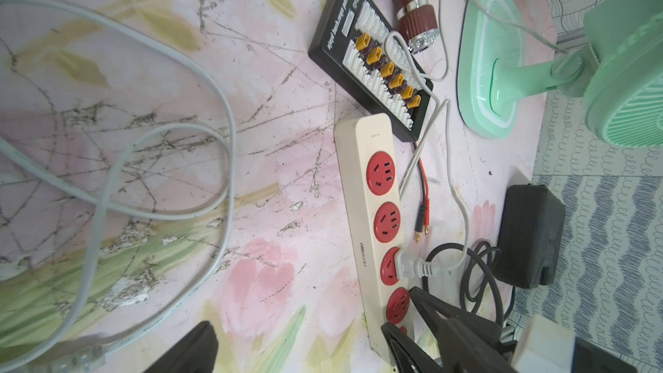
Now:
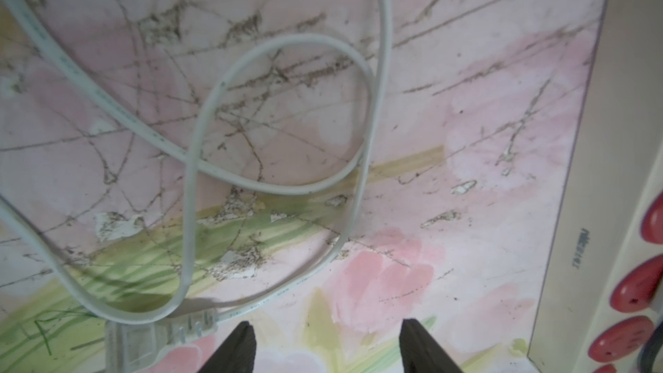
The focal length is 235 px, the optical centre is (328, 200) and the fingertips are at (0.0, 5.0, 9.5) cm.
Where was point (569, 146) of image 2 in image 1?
[340, 180]
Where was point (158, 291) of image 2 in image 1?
[29, 340]
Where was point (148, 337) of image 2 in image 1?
out of view
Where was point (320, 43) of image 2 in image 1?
[195, 128]
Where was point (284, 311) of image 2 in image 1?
[177, 330]
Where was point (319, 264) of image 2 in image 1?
[207, 276]
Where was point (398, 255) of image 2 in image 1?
[267, 259]
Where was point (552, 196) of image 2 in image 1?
[345, 208]
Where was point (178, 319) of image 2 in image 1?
[58, 360]
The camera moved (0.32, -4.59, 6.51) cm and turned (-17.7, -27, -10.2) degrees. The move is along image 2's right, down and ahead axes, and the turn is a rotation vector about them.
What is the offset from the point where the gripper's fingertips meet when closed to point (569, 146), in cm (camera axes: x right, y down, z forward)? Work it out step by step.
In image 1: (340, 180)
Lens distortion: small
Corrected for the turn = (340, 180) rotated by (17.7, 27, 10.2) degrees = (483, 106)
Parallax in x = 483 - 569 = -86 px
Pixels from centre = 483 - 328 = 155 px
Depth = (focal length × move right - pixels from centre × move ahead) / parallax = (235 × 0.32 - 155 × 6.51) / (-86) = (75.2 - 1009.05) / (-86) = -933.85 / (-86) = 10.9 cm
Right of the camera = (x - centre x) × depth / focal length = (569 - 328) × 10.9 / 235 = 11.2 cm
Down from the camera = (y - centre y) × depth / focal length = (146 - 200) × 10.9 / 235 = -2.5 cm
Offset = (right, down, depth) - fingertips = (11.2, -2.5, 10.9) - (0.0, 5.0, 9.5) = (11.2, -7.5, 1.4) cm
Would the fingertips close on that exact spot? no
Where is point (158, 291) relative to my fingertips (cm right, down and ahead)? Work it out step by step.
In image 1: (29, 340)
Lens distortion: small
Corrected for the turn = (29, 340) rotated by (17.7, 27, 10.2) degrees = (223, 201)
Parallax in y = 201 - 291 = -90 px
Pixels from centre = 201 - 200 = 1 px
Depth = (focal length × move down - pixels from centre × move ahead) / parallax = (235 × (-4.59) - 1 × 6.51) / (-90) = (-1078.65 - 6.51) / (-90) = -1085.16 / (-90) = 12.1 cm
Right of the camera ≈ -8.8 cm
Down from the camera ≈ 4.4 cm
Offset = (right, down, depth) - fingertips = (-8.8, 4.4, 12.1) - (0.0, 5.0, 9.5) = (-8.8, -0.6, 2.6) cm
Would the fingertips close on that exact spot? no
